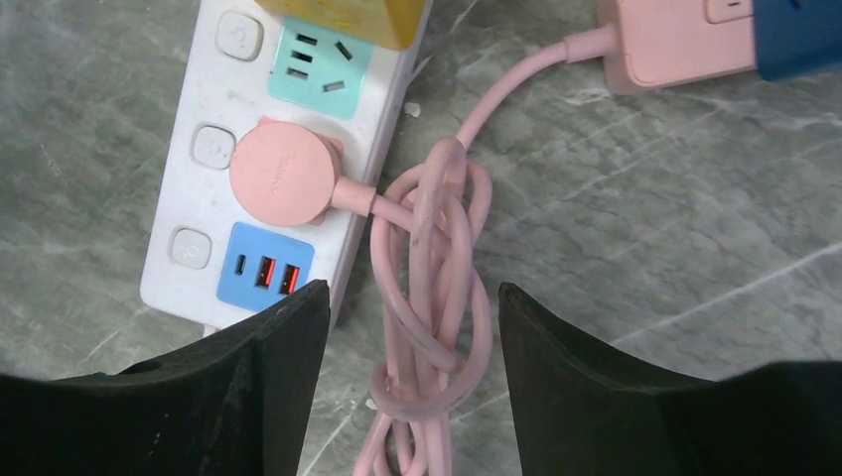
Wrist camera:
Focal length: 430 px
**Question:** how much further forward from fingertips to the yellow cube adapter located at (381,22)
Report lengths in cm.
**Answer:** 5.5

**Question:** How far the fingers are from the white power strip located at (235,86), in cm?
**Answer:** 10.0

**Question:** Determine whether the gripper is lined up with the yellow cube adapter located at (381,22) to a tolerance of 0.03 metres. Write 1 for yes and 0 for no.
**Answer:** 0

